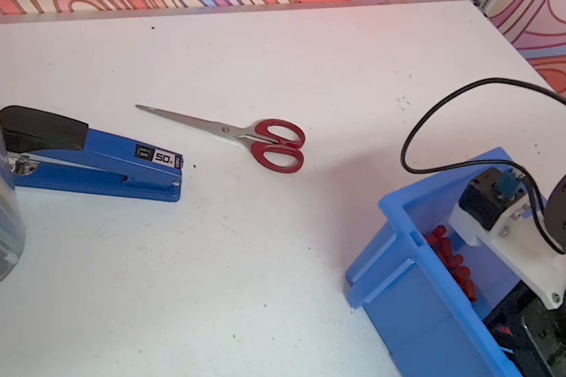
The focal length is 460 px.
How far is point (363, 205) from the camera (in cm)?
48.0
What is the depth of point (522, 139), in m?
0.628
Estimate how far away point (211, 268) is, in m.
0.390
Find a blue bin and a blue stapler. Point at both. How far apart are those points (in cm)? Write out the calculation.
Blue bin: at (447, 357), depth ≈ 33.6 cm
Blue stapler: at (65, 155), depth ≈ 36.5 cm
Offset in the image plane ≈ 32.4 cm
Depth offset = 36.5 - 33.6 = 2.9 cm
Distance = √(offset in the image plane² + depth offset²) = √(32.4² + 2.9²) = 32.5 cm
